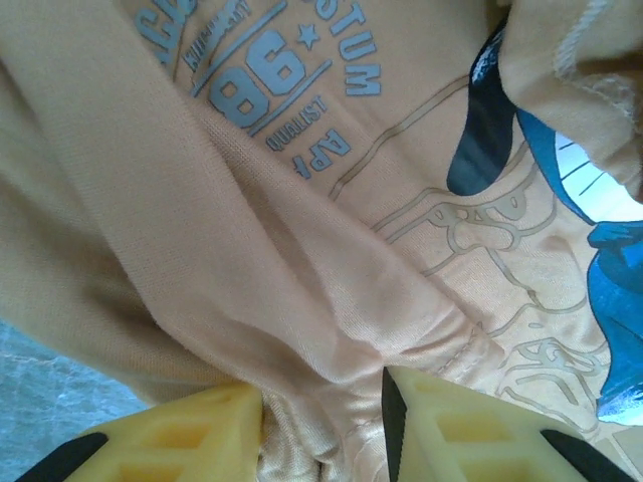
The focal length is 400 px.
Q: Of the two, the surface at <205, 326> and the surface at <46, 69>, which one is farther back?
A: The surface at <205, 326>.
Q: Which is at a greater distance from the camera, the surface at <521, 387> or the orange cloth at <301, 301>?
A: The surface at <521, 387>.
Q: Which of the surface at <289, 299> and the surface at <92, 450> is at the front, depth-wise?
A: The surface at <92, 450>.
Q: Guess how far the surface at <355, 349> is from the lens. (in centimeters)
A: Around 11.8 cm.
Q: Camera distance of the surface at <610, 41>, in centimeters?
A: Around 8.8 cm.
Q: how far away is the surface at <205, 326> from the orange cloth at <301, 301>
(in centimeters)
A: Around 2.4 cm.
